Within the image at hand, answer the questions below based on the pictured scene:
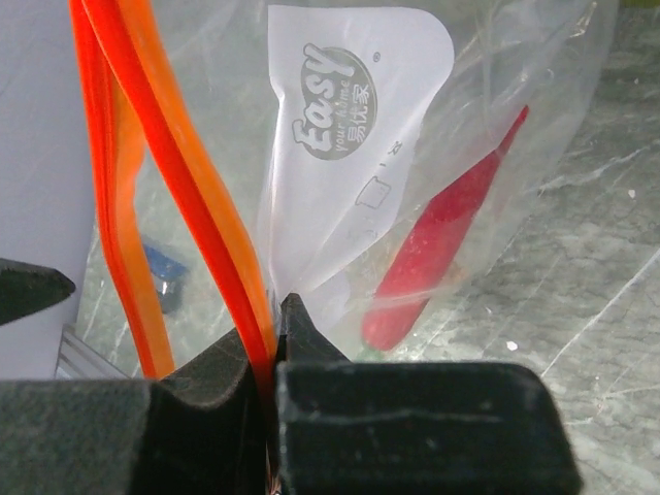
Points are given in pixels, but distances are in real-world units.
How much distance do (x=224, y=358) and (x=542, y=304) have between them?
30.1 centimetres

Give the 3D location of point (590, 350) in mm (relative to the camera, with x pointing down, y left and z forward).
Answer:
(70, -176, 315)

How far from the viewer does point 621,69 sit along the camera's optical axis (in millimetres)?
314

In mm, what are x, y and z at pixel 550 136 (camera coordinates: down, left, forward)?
(-80, -159, 334)

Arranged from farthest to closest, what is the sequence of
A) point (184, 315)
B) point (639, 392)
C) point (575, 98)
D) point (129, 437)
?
point (184, 315) → point (575, 98) → point (639, 392) → point (129, 437)

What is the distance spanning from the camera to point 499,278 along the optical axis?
349 mm

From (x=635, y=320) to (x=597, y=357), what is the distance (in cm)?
3.4

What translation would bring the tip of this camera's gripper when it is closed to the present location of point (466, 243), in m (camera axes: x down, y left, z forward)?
(-0.021, -0.124, 0.213)

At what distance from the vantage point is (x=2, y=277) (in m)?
0.14

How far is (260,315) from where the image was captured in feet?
0.29

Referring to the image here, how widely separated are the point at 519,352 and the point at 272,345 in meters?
0.29

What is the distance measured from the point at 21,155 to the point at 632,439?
73.7 cm

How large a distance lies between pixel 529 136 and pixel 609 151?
0.170 feet

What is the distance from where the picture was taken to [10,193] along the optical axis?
1.941ft

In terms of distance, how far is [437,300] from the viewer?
37.4cm

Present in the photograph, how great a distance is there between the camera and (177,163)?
0.246 feet

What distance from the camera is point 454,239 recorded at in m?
0.36

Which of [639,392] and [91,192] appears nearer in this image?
[639,392]

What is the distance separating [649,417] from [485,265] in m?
0.14

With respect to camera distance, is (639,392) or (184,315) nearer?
(639,392)

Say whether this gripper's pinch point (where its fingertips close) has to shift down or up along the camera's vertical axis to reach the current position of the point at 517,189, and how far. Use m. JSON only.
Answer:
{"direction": "up", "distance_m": 0.062}

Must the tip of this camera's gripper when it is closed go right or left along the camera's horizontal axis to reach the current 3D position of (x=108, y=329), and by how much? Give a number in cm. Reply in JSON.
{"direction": "left", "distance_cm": 31.3}

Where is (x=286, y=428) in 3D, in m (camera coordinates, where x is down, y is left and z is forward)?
(0.013, 0.003, 0.031)

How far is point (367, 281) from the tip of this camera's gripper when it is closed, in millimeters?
234

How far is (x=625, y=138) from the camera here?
31.1 cm

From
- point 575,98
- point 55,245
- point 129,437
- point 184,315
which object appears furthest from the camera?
point 55,245
